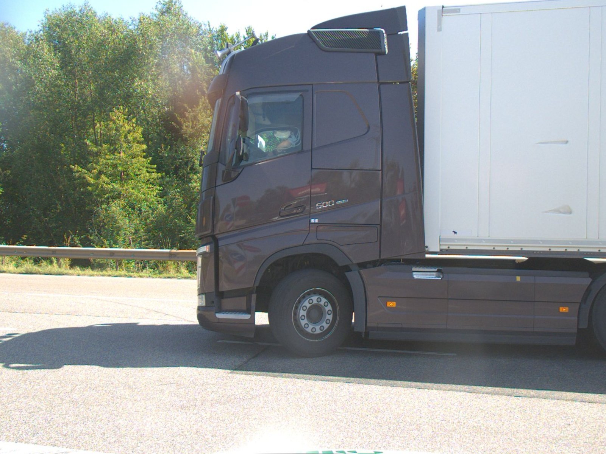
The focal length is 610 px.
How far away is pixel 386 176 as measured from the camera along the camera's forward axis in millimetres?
7132

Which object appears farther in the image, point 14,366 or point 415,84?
point 415,84

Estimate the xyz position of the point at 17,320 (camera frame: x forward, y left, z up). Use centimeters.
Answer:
(957, 446, -140)

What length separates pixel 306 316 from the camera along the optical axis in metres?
6.94

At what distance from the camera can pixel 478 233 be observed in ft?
24.0

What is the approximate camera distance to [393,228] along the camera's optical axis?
7103mm

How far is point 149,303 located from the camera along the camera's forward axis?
37.8 ft

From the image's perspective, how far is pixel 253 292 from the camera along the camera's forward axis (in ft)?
24.1

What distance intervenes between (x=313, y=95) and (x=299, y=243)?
166cm

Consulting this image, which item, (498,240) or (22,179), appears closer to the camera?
(498,240)

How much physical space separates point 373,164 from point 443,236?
1.21 meters

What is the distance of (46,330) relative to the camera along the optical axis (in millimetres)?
8770

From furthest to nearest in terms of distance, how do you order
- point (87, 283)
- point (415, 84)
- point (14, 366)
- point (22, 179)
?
point (22, 179) > point (87, 283) > point (415, 84) > point (14, 366)

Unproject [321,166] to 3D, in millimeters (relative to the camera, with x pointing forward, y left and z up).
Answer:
(7102, -218, 668)

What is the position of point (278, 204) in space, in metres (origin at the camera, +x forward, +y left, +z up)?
(7.11, 0.28, 0.25)

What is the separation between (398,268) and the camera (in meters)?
7.05

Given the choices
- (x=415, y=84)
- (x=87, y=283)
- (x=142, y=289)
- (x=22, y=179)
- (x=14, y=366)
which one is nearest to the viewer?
(x=14, y=366)

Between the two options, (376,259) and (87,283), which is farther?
(87,283)

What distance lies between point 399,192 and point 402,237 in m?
0.51

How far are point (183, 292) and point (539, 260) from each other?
7708 millimetres

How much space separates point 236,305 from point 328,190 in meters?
1.72

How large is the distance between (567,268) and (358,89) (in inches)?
132

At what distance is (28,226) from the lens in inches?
1495
